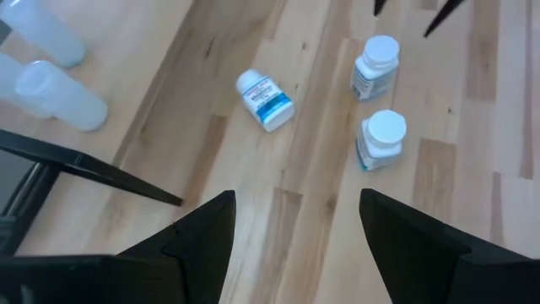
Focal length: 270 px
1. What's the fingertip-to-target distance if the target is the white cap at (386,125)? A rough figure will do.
~22 centimetres.
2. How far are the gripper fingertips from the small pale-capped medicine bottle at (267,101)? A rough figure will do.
~27 centimetres.
